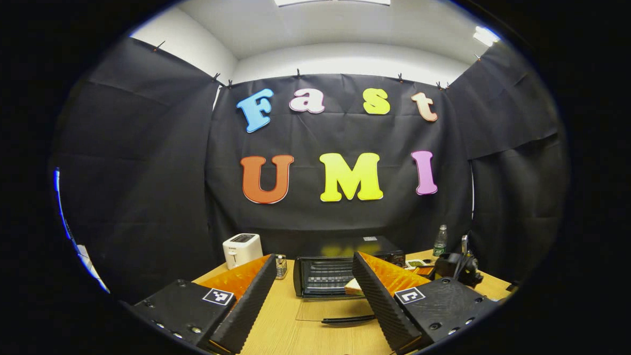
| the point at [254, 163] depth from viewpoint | 92 cm. |
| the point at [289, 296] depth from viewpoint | 43 cm. |
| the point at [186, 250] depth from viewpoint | 64 cm. |
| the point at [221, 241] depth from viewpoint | 85 cm. |
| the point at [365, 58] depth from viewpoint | 111 cm. |
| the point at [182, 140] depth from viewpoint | 70 cm. |
